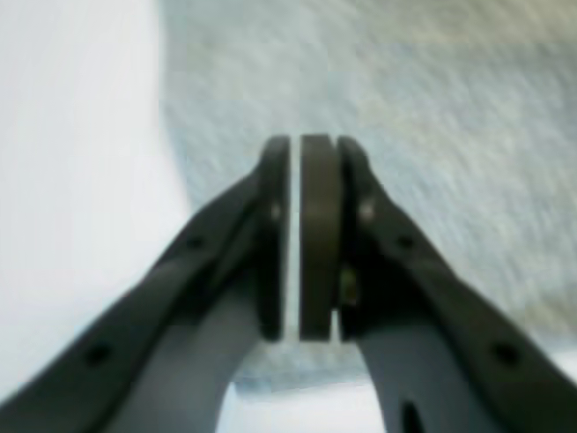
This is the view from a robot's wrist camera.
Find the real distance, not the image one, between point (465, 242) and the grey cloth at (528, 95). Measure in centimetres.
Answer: That's roughly 5.5 cm.
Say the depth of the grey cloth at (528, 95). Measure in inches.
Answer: Depth: 6.3 in.
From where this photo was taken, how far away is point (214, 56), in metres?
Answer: Depth: 0.223 m.
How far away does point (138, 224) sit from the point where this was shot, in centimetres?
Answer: I'd estimate 24.3 cm.
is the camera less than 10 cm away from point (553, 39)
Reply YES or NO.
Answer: NO.
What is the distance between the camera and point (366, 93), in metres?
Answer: Depth: 0.187 m.
